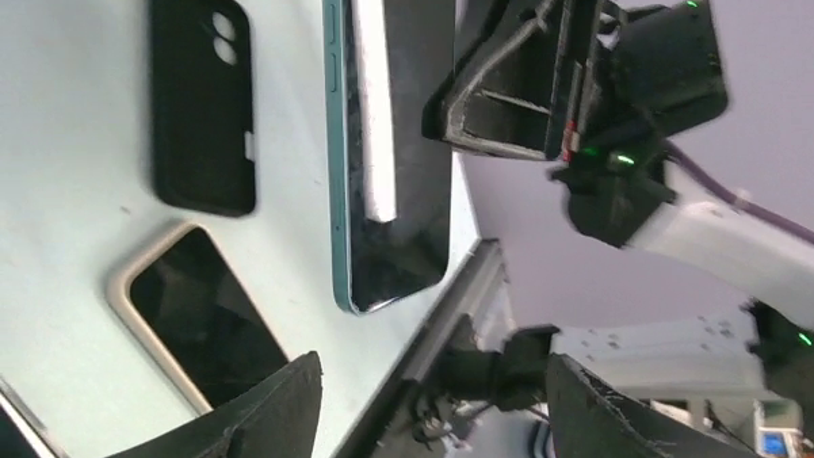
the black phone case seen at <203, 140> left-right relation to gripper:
Left
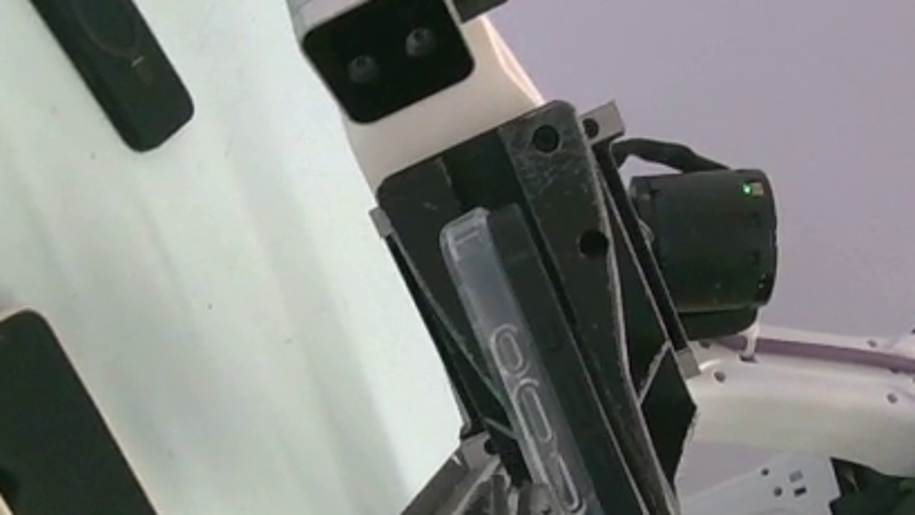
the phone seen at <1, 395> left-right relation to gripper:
Left
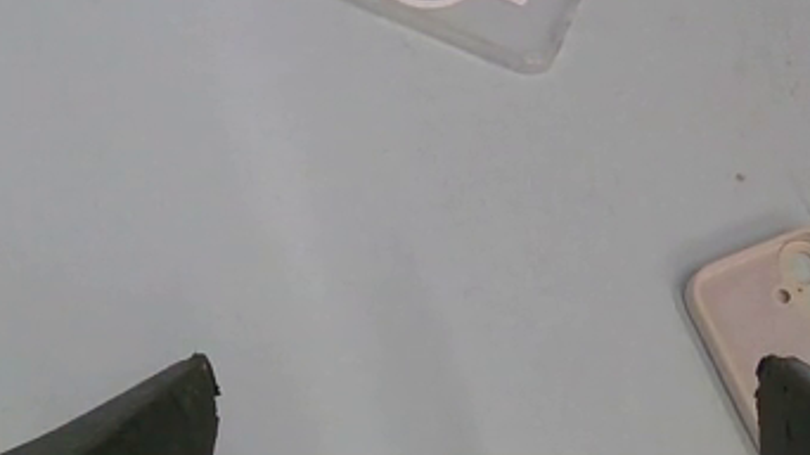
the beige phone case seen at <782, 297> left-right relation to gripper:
Right
